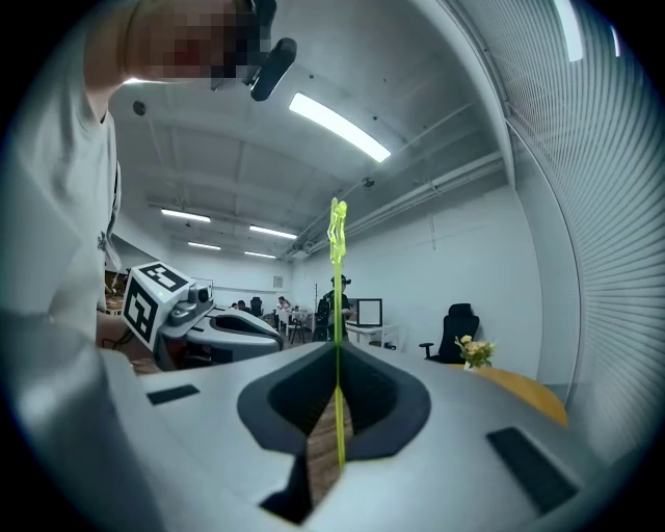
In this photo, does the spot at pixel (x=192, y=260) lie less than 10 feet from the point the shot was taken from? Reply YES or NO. NO.
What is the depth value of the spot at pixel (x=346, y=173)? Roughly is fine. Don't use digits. Ten feet.
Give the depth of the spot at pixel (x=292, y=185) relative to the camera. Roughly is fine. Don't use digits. Twelve feet.
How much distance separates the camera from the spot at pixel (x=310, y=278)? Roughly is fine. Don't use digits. Twenty-one feet.
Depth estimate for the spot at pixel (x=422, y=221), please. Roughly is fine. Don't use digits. Nine feet.
